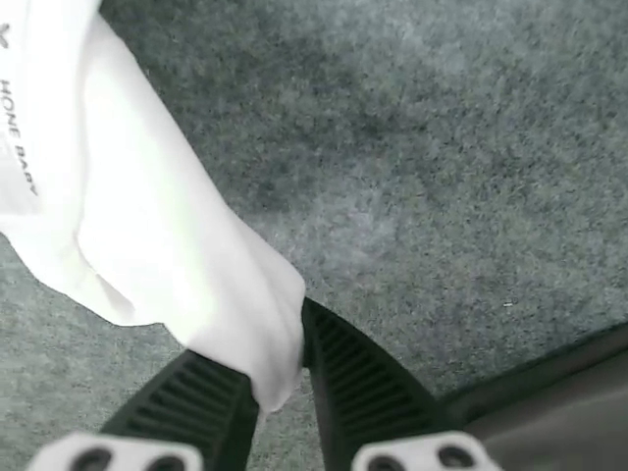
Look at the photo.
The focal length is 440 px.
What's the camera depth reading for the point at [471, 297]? The camera is 194 millimeters from the point at [471, 297].
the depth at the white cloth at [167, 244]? Close to 108 millimeters.
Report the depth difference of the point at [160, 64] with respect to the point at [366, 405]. Around 68 millimeters, I think.
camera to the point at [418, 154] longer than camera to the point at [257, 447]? nope
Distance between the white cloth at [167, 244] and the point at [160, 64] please 83 millimeters or so.
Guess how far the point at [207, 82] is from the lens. Looks like 160 millimeters.
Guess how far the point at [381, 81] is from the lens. About 159 millimeters from the camera.
